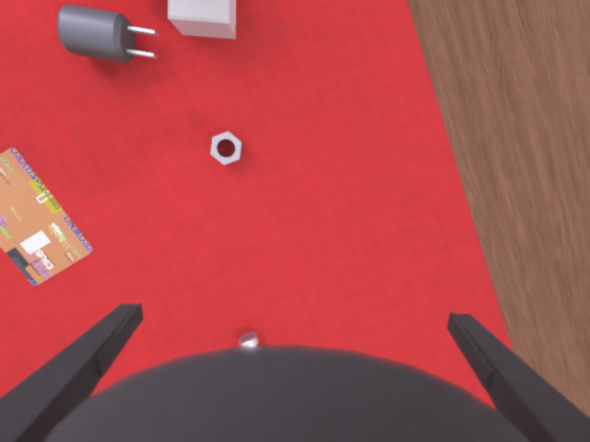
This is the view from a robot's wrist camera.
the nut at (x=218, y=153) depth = 23.0 centimeters.
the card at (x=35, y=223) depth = 24.4 centimeters.
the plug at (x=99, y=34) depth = 19.5 centimeters.
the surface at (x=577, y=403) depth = 125.1 centimeters.
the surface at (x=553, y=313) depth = 116.2 centimeters.
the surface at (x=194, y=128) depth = 23.6 centimeters.
